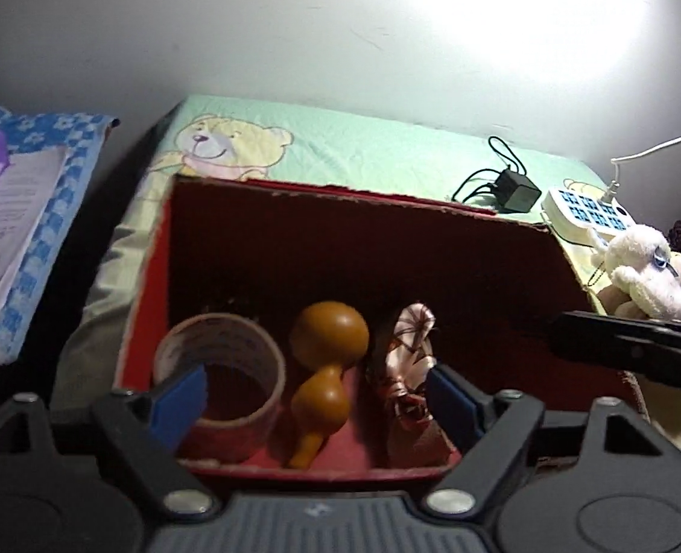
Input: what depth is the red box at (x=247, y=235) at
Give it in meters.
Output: Roughly 0.299 m
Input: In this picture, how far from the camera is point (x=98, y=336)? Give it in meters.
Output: Roughly 0.313 m
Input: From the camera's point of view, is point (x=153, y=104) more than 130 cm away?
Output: No
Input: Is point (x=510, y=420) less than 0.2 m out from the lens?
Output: Yes
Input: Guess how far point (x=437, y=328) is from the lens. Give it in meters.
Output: Roughly 0.391 m
